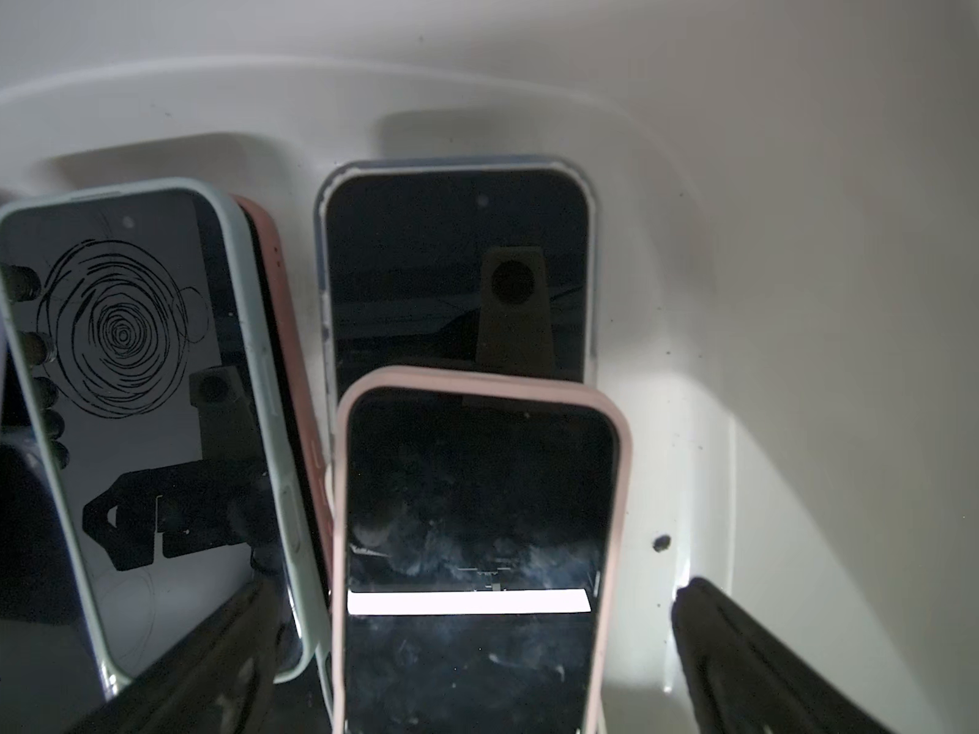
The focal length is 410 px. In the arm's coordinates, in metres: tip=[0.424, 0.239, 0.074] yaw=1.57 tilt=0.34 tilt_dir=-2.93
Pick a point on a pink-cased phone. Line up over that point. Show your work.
Pink-cased phone: at (475, 541)
Going straight down, the gripper lands at: (486, 564)
Offset right in the picture: about -0.003 m
Offset up in the picture: about 0.006 m
Picture right, in the arm's axes = (cos(yaw), sin(yaw)) = (cos(1.57), sin(1.57)) = (0.001, 1.000)
Picture up, in the arm's axes = (-sin(yaw), cos(yaw)) = (-1.000, 0.001)
Move = offset right * picture right + offset up * picture up = -0.003 * (0.001, 1.000) + 0.006 * (-1.000, 0.001) = (-0.006, -0.003) m
Target = tip + move = (0.424, 0.239) + (-0.006, -0.003) = (0.418, 0.236) m
Length of the move = sqrt((-0.006)^2 + (-0.003)^2) = 0.007 m
Lined up already (within 0.02 m)? 0.007 < 0.02, so yes
